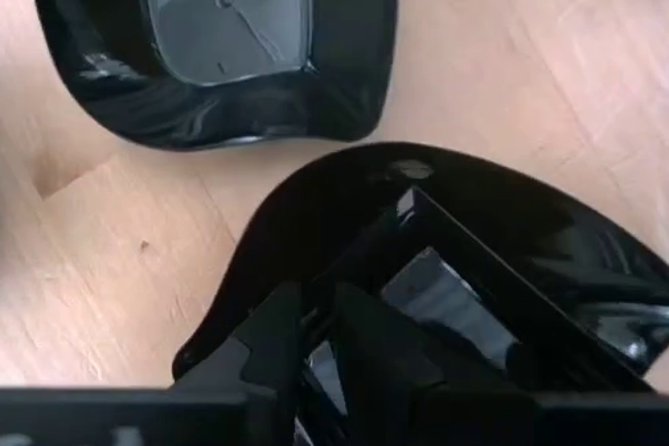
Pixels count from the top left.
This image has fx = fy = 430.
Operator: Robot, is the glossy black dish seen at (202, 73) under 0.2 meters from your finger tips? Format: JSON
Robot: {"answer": true}
